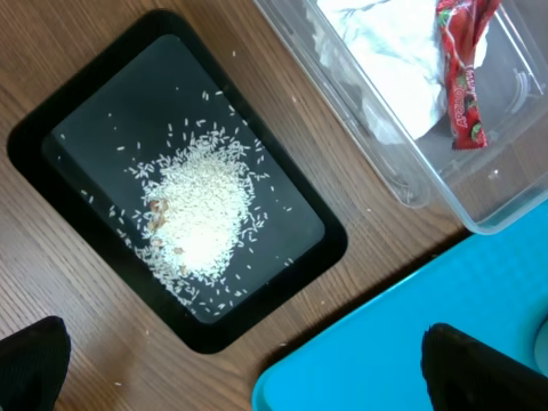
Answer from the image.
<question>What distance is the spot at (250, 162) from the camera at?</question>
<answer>It's 0.362 m away.</answer>
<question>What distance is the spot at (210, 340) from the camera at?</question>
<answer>It's 0.393 m away.</answer>
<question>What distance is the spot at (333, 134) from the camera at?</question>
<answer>It's 0.369 m away.</answer>
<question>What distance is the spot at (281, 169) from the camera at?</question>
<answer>It's 0.368 m away.</answer>
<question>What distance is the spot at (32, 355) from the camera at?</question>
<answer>It's 0.076 m away.</answer>
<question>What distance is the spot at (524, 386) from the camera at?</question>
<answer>It's 0.066 m away.</answer>
